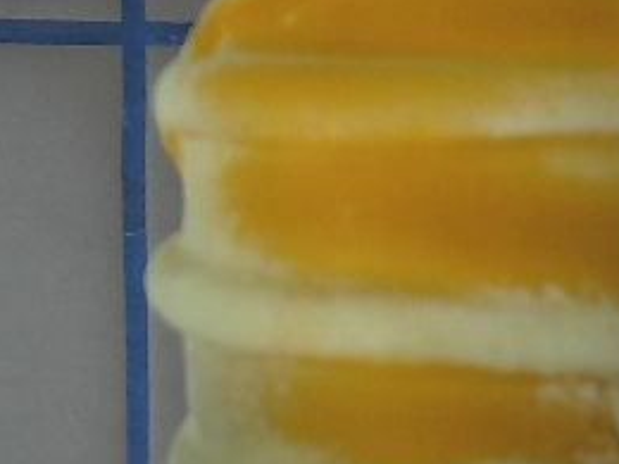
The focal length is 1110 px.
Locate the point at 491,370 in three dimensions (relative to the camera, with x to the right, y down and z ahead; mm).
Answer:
(17, 13, 104)

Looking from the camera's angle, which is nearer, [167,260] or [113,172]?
[167,260]

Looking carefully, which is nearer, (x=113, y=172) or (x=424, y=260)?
(x=424, y=260)

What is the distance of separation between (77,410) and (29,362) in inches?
1.17

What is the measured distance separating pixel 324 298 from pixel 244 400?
0.55 inches

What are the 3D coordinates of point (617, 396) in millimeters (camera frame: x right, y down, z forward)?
(30, 16, 107)

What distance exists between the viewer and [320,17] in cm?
10.8

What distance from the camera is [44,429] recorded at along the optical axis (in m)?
0.495

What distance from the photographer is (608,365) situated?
106 mm

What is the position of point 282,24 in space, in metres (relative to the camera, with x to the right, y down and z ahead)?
(-0.003, -0.020, 0.109)

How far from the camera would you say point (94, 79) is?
1.519 feet

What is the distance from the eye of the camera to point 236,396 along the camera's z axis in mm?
110

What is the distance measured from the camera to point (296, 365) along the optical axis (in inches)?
4.20

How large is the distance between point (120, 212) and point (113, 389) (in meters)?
0.079

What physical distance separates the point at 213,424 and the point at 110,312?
0.380 metres

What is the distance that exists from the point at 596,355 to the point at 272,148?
37mm

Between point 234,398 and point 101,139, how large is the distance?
0.371 m

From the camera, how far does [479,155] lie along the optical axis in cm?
10.3

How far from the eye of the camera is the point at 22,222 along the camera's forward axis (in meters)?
0.475

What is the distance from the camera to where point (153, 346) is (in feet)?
1.599

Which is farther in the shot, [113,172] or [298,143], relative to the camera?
[113,172]
